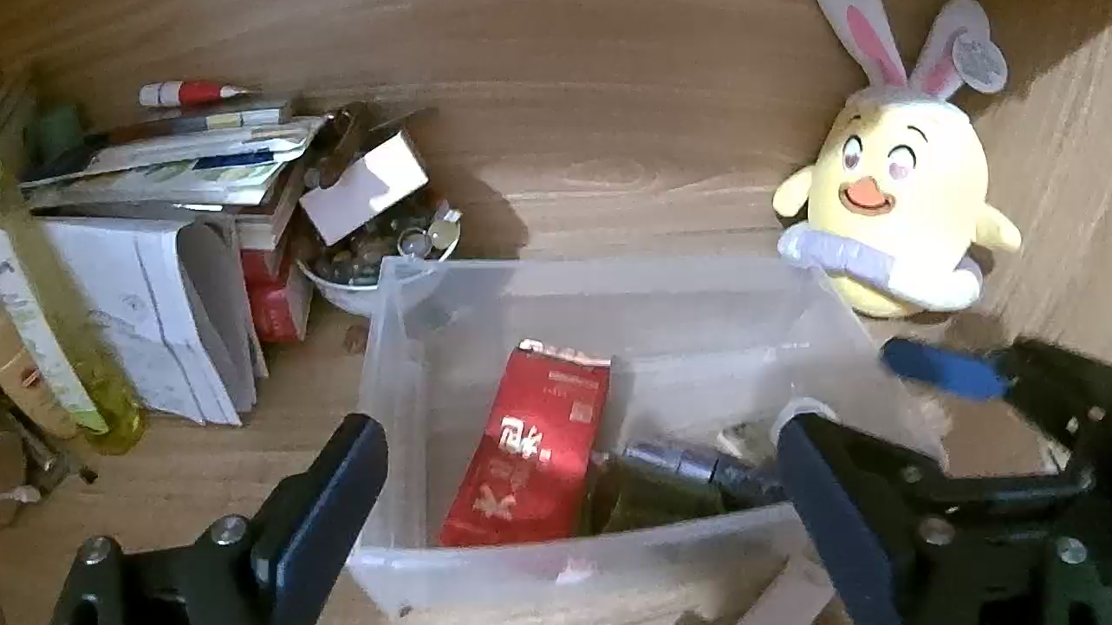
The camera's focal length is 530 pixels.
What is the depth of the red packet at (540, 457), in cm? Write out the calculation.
Real size: about 5.5 cm
Edges: (480, 441), (588, 470)
Size in the image = sqrt((588 - 480)^2 + (470 - 441)^2) = 112 px
Depth = focal length * real size / size in the image = 530 * 5.5 / 112 = 26.0 cm
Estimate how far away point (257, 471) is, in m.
0.235
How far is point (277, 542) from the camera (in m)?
0.065
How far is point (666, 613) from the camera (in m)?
0.209
